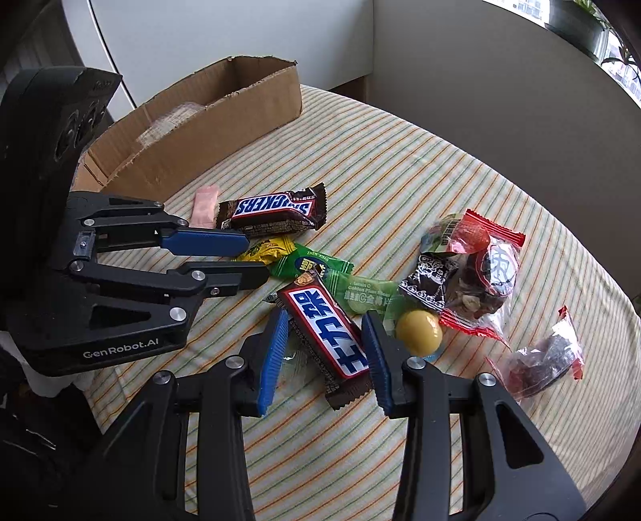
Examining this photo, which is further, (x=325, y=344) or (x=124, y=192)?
(x=124, y=192)

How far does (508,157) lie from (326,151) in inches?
21.95

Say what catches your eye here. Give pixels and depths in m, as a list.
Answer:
- dark green candy packet [314, 261]: 0.153 m
- yellow ball [419, 332]: 0.115 m
- pale green plum packet [369, 292]: 0.141 m

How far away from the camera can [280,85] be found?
0.192 meters

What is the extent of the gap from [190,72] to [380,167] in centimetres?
36.0

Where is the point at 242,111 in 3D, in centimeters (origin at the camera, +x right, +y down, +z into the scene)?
(-7.1, -12.7, 18.8)

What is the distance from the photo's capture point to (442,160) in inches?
7.59

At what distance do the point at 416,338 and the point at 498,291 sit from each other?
0.054 meters

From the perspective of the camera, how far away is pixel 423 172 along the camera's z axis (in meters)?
0.188

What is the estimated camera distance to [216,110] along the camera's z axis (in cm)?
16.8

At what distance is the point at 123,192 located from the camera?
152 millimetres

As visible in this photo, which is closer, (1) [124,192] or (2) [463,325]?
(2) [463,325]

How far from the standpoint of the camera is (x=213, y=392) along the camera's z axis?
0.059m

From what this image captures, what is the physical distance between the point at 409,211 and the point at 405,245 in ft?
0.095

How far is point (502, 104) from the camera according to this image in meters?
0.376

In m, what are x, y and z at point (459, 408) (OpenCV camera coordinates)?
(0.047, 0.052, 0.061)

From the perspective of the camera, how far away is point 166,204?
0.196 meters

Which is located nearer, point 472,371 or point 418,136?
point 472,371
